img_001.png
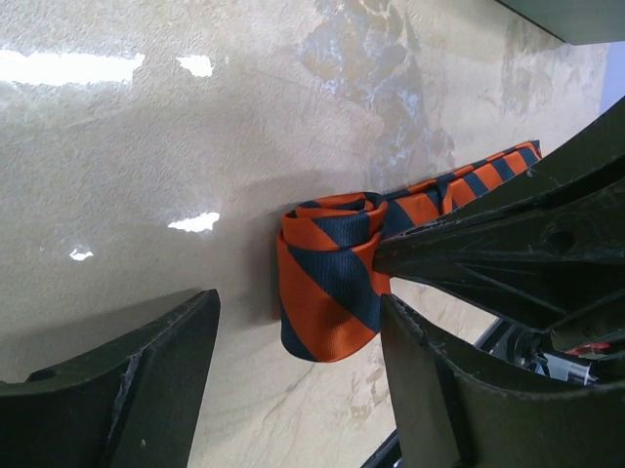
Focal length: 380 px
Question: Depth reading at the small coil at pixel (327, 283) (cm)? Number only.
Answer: 15

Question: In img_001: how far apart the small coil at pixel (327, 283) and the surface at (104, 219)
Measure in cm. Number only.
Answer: 8

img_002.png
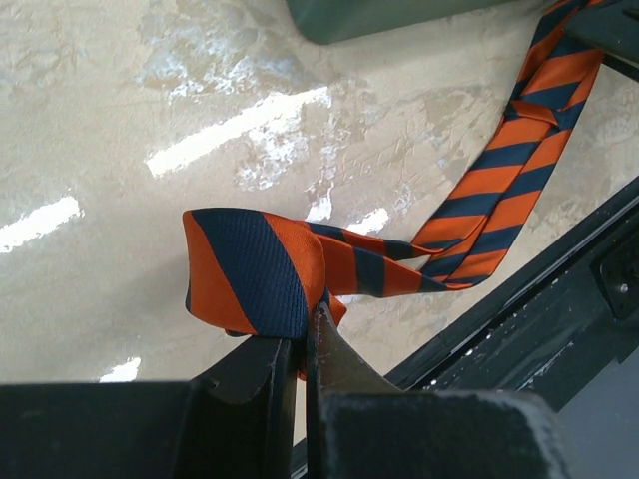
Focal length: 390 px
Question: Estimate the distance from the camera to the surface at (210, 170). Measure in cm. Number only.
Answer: 25

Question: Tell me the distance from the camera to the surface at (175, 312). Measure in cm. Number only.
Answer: 25

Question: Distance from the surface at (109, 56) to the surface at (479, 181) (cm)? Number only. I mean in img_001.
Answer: 26

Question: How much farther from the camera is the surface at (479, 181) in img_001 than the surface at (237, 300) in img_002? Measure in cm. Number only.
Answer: 18

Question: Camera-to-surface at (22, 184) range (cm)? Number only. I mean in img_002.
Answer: 22

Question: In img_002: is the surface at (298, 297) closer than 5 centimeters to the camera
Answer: no

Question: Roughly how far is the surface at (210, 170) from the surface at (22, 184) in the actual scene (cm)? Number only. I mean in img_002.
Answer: 10

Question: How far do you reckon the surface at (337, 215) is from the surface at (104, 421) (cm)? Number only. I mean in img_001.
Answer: 11

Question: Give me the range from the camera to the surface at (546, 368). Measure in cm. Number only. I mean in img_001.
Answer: 48

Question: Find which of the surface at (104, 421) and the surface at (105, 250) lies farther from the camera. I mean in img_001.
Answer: surface at (105, 250)

